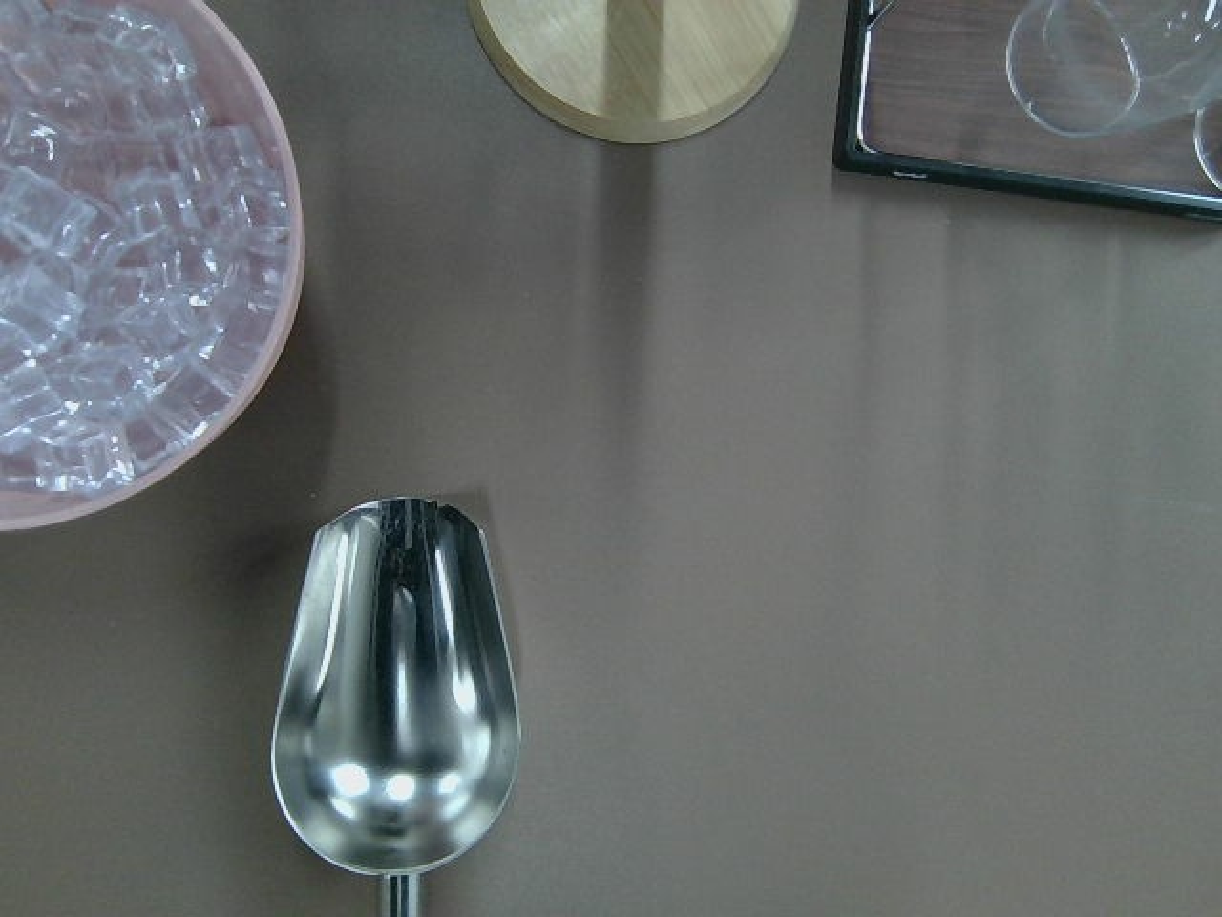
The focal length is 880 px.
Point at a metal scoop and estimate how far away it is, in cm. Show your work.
Pixel: (396, 736)
Edge pixels: (369, 874), (443, 506)
Apparent span = √((443 − 369)² + (874 − 506)²) = 375 px
True span ≈ 14.6 cm
Depth = focal length × true span ÷ apparent span = 880 × 14.6 ÷ 375 = 34.3 cm
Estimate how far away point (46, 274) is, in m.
0.319
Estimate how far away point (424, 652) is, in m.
0.363
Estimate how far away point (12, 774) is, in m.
0.372
